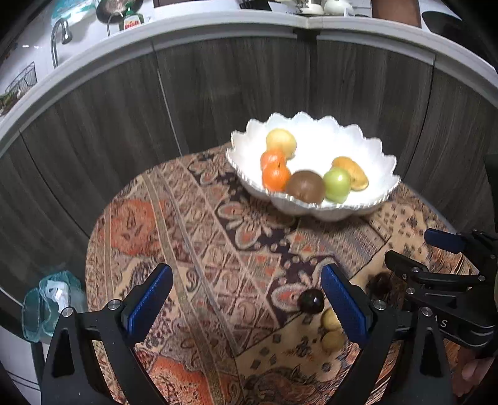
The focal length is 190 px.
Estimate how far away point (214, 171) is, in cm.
36.0
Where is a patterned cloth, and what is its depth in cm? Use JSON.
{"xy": [229, 336], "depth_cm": 16.7}
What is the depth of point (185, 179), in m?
0.353
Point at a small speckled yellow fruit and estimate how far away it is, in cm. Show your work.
Position in the image: (279, 138)
Edges: (266, 135), (296, 148)
Span in pixels = √((296 - 266)² + (148 - 135)²) = 33 px
Real span ≈ 6.0 cm
Depth = focal length × real span / span in pixels = 190 × 6.0 / 33 = 34.5 cm
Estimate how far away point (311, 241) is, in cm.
24.1
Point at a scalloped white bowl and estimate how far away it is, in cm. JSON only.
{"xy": [322, 140], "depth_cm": 36.4}
